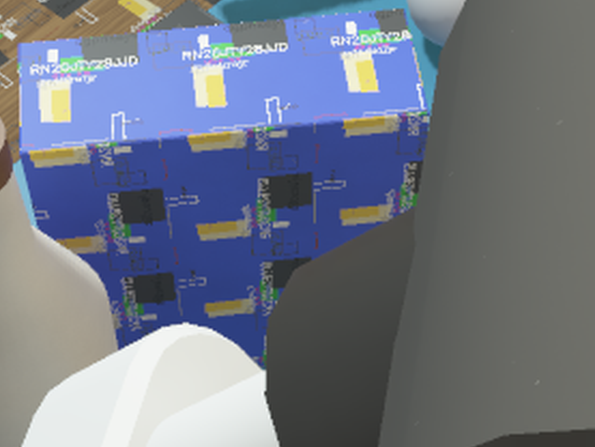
The camera is separated from the surface at (179, 258) by 70 cm.
Of the surface at (3, 87) and the box near (220, 157), the more distant from the viewpoint is the surface at (3, 87).
The estimated depth of the surface at (175, 310) from the camera is 74 cm.
The camera is separated from the surface at (157, 258) by 70 cm.
Out of the surface at (82, 267) and the surface at (256, 398), the one further from the camera is the surface at (82, 267).
Seen from the camera, the surface at (394, 76) lies at a depth of 65 cm.
